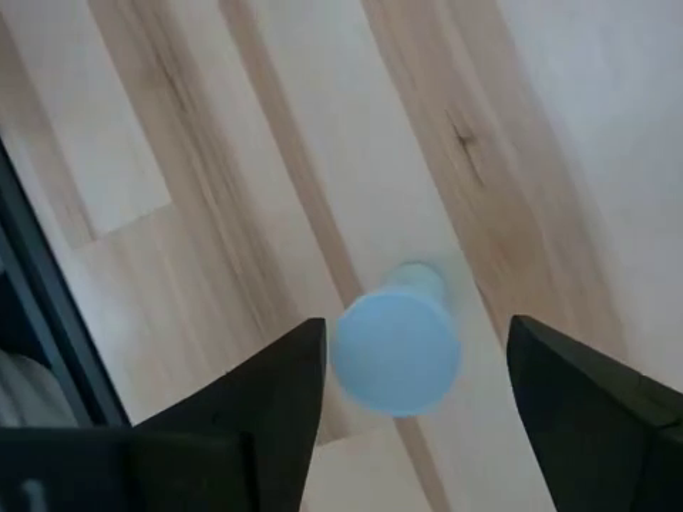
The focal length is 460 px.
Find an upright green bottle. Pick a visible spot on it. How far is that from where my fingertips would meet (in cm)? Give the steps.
Where the fingertips would meet: pixel (417, 337), depth ≈ 10.9 cm
Upright green bottle: pixel (397, 349), depth ≈ 9.5 cm
Forward = object depth - fingertip depth = 9.5 - 10.9 = -1.4 cm
Right of the fingertips ≈ -0.5 cm
Down from the fingertips ≈ 0.0 cm
Straight-line distance = √(forward² + right² + down²) = √((-1.4)² + (-0.5)² + 0.0²) = 1.5 cm
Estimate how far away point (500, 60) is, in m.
0.141
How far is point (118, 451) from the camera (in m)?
0.035
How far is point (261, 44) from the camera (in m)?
0.152
